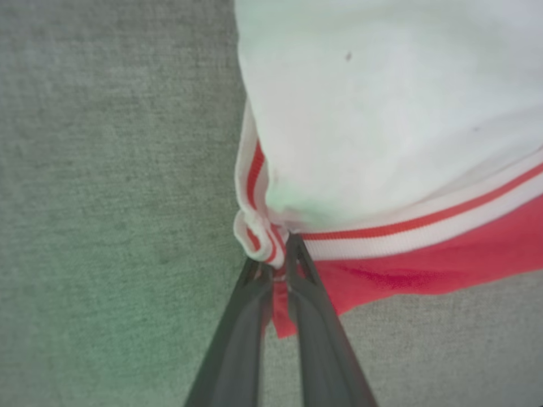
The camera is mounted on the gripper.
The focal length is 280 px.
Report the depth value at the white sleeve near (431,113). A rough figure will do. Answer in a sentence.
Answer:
Measured from the camera, the white sleeve near (431,113) is 7 cm away.
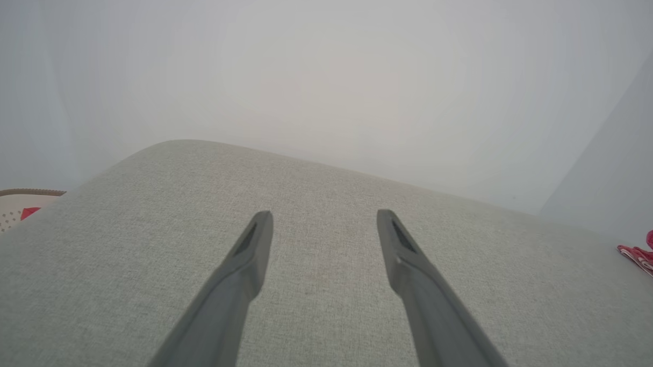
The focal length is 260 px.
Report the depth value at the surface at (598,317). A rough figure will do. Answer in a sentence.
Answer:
Measured from the camera, the surface at (598,317) is 26 cm away.
